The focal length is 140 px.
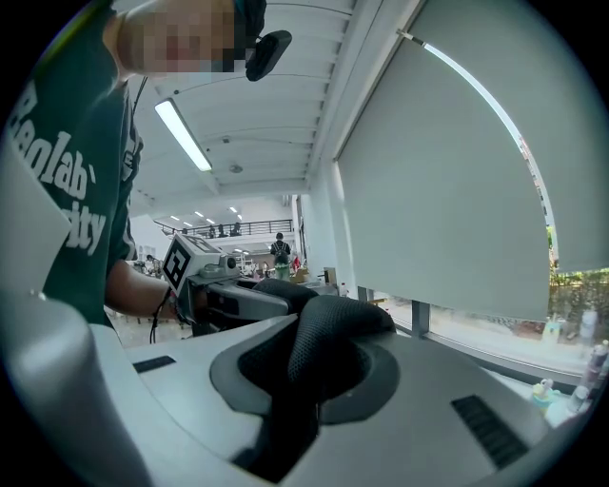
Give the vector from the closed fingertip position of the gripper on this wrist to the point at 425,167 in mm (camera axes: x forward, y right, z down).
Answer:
(600, 787, -552)

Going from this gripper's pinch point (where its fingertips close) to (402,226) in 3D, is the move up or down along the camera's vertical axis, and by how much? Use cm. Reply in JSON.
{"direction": "up", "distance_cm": 18.8}

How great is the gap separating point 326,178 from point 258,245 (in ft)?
9.728

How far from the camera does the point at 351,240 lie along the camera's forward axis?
74.31 inches

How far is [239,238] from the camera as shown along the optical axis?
4069mm

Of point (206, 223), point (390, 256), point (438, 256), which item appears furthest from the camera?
point (206, 223)

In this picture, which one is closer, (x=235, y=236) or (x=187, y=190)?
(x=187, y=190)

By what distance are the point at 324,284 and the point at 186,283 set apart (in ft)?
6.025

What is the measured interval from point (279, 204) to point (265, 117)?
301.8cm

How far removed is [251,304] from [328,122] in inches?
86.40

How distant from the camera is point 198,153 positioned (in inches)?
57.06

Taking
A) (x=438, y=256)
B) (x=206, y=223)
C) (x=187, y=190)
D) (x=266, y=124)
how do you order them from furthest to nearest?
(x=206, y=223) → (x=187, y=190) → (x=266, y=124) → (x=438, y=256)

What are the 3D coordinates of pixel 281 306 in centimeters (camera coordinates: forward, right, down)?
(15.2, -2.9, 7.1)

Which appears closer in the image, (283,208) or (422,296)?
(422,296)

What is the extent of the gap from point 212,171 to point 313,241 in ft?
8.289

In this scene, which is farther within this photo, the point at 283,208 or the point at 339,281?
the point at 283,208

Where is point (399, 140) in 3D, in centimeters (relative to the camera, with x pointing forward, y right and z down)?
(86.1, 73.0, -81.8)

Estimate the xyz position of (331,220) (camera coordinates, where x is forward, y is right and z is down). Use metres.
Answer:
(1.972, 0.353, -0.334)

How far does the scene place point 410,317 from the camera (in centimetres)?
110.6

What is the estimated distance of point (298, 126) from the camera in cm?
176.2

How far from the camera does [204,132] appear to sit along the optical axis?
146.7 cm

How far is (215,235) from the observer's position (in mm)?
4023

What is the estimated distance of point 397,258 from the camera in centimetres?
107.6

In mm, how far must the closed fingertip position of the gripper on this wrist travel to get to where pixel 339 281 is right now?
1863

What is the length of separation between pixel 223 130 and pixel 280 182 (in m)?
1.641

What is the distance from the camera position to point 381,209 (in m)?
1.239

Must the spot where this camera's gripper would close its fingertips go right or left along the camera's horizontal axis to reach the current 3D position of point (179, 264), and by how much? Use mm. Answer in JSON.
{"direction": "left", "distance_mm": 165}
